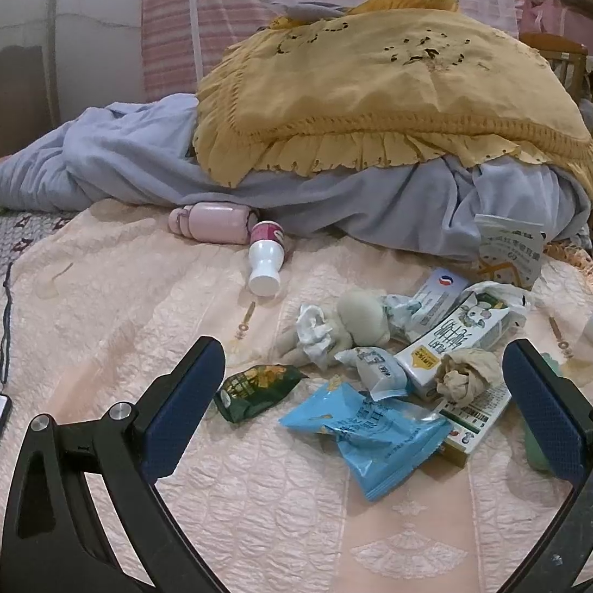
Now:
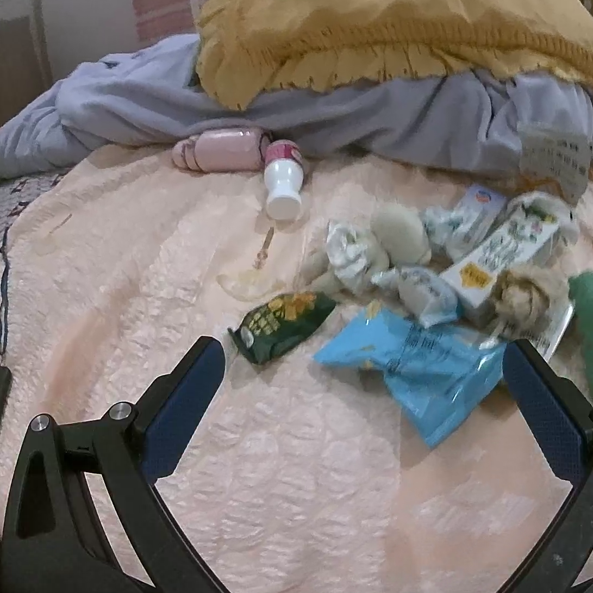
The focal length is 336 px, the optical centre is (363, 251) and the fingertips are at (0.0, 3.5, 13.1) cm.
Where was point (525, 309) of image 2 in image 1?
[461, 391]
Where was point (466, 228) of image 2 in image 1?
[425, 311]
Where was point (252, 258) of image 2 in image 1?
[234, 329]
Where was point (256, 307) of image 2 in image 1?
[234, 374]
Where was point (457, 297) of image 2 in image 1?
[407, 376]
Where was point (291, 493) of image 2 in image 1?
[254, 529]
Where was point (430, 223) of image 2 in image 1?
[389, 308]
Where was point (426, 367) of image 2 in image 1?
[371, 435]
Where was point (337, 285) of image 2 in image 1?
[305, 360]
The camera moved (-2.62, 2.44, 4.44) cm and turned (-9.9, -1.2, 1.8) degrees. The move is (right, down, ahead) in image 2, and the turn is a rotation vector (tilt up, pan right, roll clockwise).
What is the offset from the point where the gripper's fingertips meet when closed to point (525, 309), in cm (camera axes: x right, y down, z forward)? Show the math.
In image 1: (461, 391)
Lens distortion: too large to triangulate
Estimated depth ~ 20.8 cm
Right of the camera ~ 11.1 cm
Down from the camera ~ 4.0 cm
From the fingertips = (right, down, depth) - fingertips = (11.1, 4.0, 20.8) - (0.0, 3.5, 13.1) = (11.1, 0.5, 7.7) cm
If I closed now, would that point be between the fingertips? no
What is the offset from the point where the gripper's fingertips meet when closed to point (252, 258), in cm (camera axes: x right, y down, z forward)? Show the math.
In image 1: (234, 329)
Lens distortion: too large to triangulate
Estimated depth ~ 33.7 cm
Right of the camera ~ -11.6 cm
Down from the camera ~ 0.8 cm
From the fingertips = (right, down, depth) - fingertips = (-11.6, 0.8, 33.7) - (0.0, 3.5, 13.1) = (-11.6, -2.7, 20.6) cm
If I closed now, would that point be between the fingertips? no
